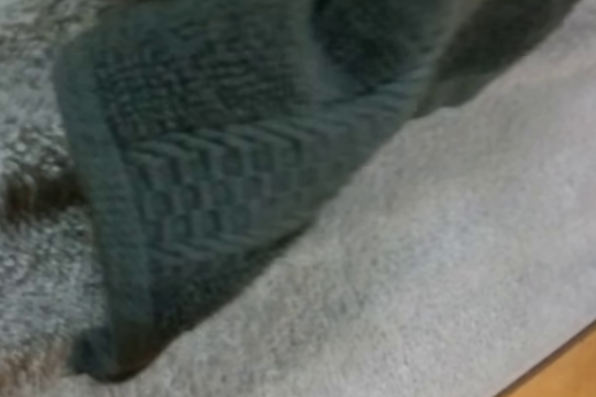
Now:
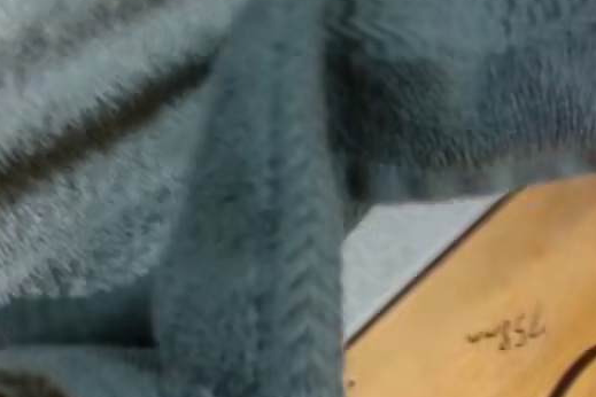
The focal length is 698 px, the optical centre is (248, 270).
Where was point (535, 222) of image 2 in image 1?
out of view
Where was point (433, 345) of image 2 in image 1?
out of view
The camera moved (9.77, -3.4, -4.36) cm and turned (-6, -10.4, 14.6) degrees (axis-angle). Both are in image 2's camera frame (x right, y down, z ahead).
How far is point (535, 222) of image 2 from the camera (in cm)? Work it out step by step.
In image 1: out of view, so can't triangulate
Estimated depth ≈ 36.1 cm
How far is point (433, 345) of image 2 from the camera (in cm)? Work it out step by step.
In image 1: out of view, so can't triangulate
Estimated depth ≈ 33.0 cm
